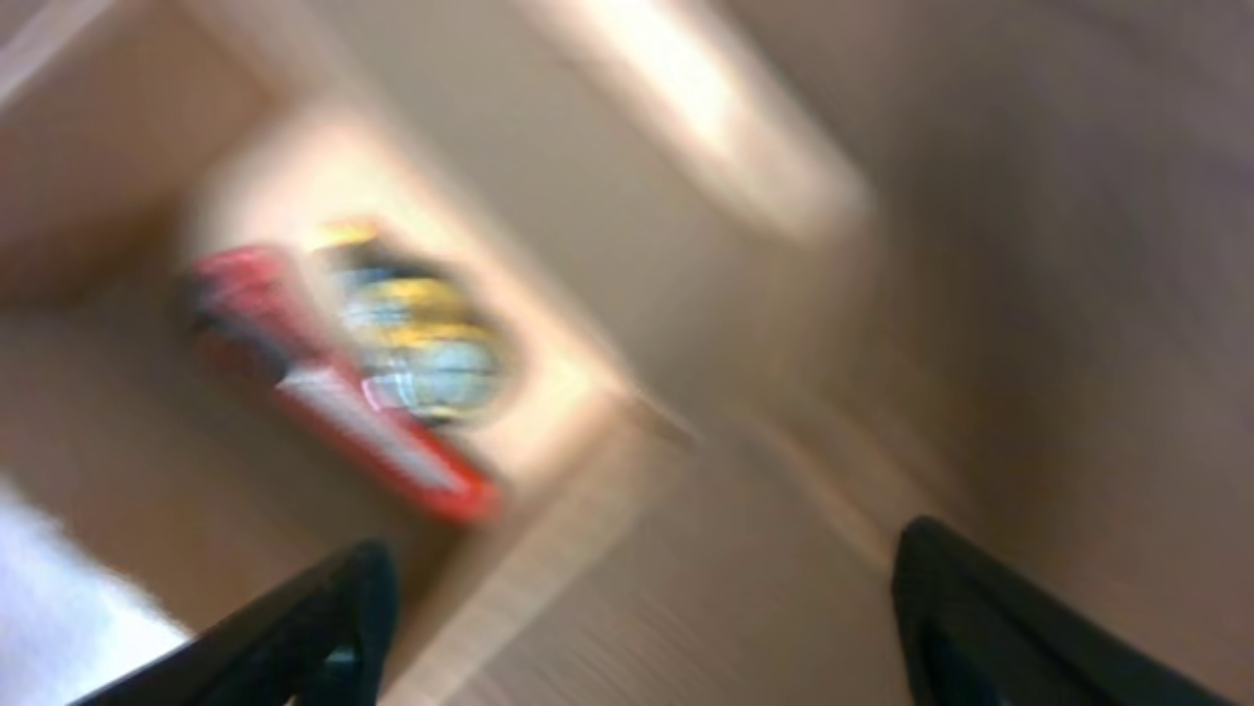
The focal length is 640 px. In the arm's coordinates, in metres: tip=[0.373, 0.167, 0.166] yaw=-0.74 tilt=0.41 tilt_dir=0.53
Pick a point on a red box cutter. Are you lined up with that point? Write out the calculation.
Red box cutter: pixel (255, 334)
Spot straight below the gripper: (569, 414)
Error right in the image ≈ -0.127 m
Error up in the image ≈ 0.034 m
Image right, in the arm's axes = (cos(yaw), sin(yaw)) = (cos(-0.74), sin(-0.74)) = (0.738, -0.674)
Image up, in the arm's axes = (-sin(yaw), cos(yaw)) = (0.674, 0.738)
Move = error right · image right + error up · image up = -0.127 · (0.738, -0.674) + 0.034 · (0.674, 0.738) = (-0.071, 0.111) m
Goal = tip + move = (0.373, 0.167) + (-0.071, 0.111) = (0.302, 0.278) m
Distance to move = √((-0.071)² + 0.111²) = 0.132 m
Lined up (within 0.02 m)? 0.132 ≥ 0.02, so no
